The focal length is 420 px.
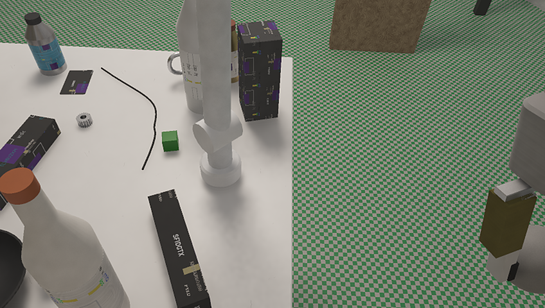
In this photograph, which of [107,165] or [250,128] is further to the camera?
[250,128]

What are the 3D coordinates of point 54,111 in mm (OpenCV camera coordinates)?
(-451, -89, 879)

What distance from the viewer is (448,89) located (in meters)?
2.168

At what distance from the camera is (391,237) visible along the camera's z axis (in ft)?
5.136

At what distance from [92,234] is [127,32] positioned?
85.82 inches

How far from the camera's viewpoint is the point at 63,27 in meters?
2.422

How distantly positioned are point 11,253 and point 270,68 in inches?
20.59

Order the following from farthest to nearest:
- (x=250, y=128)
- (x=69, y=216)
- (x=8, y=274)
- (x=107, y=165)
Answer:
(x=250, y=128), (x=107, y=165), (x=8, y=274), (x=69, y=216)

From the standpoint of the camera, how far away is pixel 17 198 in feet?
1.242

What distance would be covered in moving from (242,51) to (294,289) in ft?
3.016

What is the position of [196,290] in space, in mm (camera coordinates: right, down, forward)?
(-106, 191, 592)

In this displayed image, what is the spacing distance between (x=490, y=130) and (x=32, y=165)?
6.203ft

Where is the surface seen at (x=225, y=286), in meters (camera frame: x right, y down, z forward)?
(-0.070, 0.200, 0.637)

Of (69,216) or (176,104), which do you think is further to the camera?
(176,104)

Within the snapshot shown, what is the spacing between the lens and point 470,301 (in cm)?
141.2

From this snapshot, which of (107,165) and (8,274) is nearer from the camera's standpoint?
(8,274)

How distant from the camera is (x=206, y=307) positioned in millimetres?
606

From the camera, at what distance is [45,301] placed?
612 millimetres

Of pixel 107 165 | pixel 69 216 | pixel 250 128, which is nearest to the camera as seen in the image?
pixel 69 216

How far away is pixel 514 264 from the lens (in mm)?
335

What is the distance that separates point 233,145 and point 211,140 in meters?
0.167

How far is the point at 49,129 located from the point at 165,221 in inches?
12.78

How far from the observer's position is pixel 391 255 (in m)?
1.515
